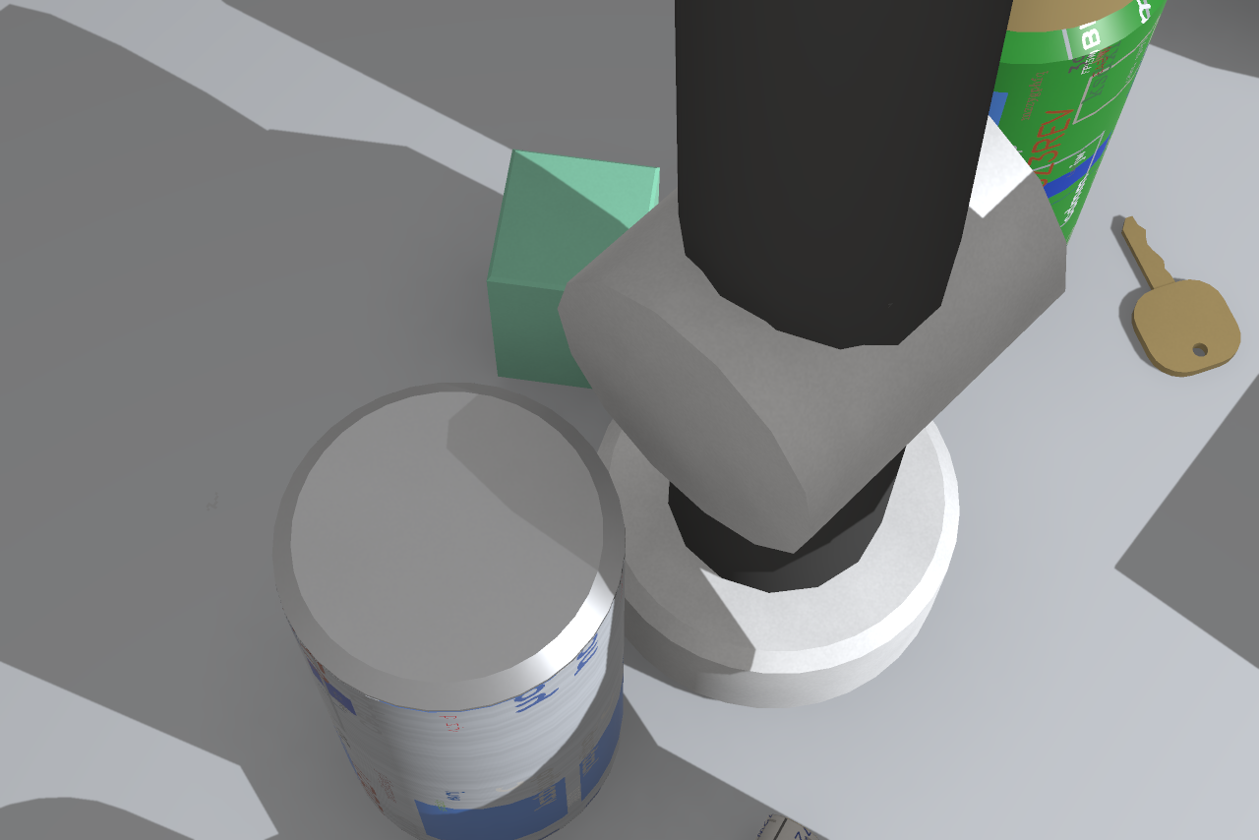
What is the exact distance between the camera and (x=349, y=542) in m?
0.375

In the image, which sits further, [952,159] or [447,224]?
[447,224]

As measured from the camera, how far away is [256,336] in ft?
1.737

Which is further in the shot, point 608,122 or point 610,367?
point 608,122

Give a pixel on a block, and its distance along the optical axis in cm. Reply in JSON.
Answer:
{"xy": [552, 249], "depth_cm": 48.0}

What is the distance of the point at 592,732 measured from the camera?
1.395 ft

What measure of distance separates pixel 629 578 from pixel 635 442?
0.067 metres

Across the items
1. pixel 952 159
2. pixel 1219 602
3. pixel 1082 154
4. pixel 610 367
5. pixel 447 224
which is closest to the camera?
pixel 952 159

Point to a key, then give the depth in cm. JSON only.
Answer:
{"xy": [1178, 316], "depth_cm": 53.1}

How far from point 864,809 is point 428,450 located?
159 millimetres

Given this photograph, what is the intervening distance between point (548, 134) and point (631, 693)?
16.1 centimetres

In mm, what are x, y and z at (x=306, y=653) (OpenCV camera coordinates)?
(-60, 43, 377)

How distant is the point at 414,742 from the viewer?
387 mm

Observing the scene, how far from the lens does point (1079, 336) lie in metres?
0.531

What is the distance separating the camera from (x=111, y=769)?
48.1 centimetres

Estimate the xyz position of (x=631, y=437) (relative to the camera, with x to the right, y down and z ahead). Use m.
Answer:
(0.000, 0.003, 0.407)

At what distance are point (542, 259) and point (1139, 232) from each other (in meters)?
0.169

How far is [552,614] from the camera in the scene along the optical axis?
14.53 inches

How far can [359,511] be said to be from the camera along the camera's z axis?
0.377 metres
